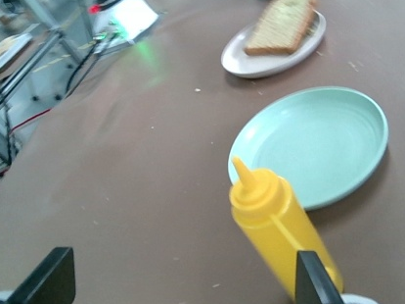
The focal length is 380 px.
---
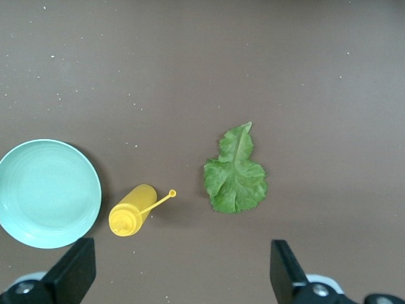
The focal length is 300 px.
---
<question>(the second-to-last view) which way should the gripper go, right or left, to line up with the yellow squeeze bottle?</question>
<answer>Right.</answer>
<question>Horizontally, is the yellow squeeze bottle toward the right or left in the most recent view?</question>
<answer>Left.</answer>
